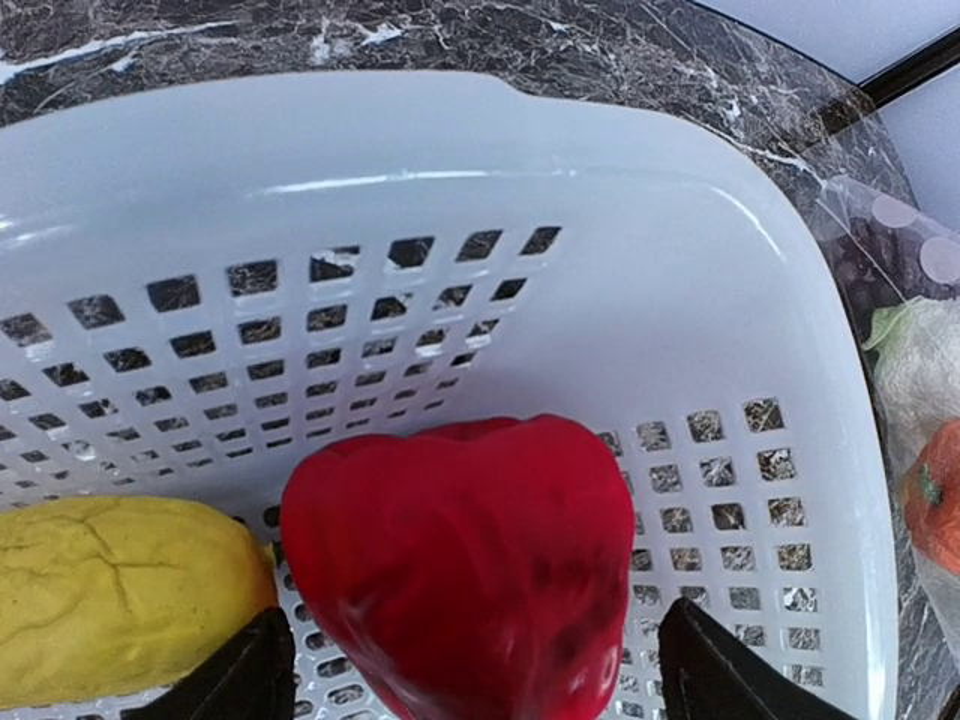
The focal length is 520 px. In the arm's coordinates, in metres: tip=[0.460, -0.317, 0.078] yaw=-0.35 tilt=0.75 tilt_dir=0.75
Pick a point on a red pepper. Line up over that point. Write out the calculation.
Red pepper: pixel (458, 554)
Going straight down, the gripper lands at: (479, 634)
Gap right in the picture ≈ -0.011 m
Gap up in the picture ≈ 0.019 m
Picture right, in the arm's axes = (cos(yaw), sin(yaw)) = (cos(-0.35), sin(-0.35)) = (0.939, -0.343)
Picture up, in the arm's axes = (-sin(yaw), cos(yaw)) = (0.343, 0.939)
Move = gap right × picture right + gap up × picture up = -0.011 × (0.939, -0.343) + 0.019 × (0.343, 0.939) = (-0.004, 0.022) m
Goal = tip + move = (0.460, -0.317) + (-0.004, 0.022) = (0.456, -0.295) m
Distance to move = √((-0.004)² + 0.022²) = 0.022 m
Lined up already (within 0.02 m)? 0.022 ≥ 0.02, so no
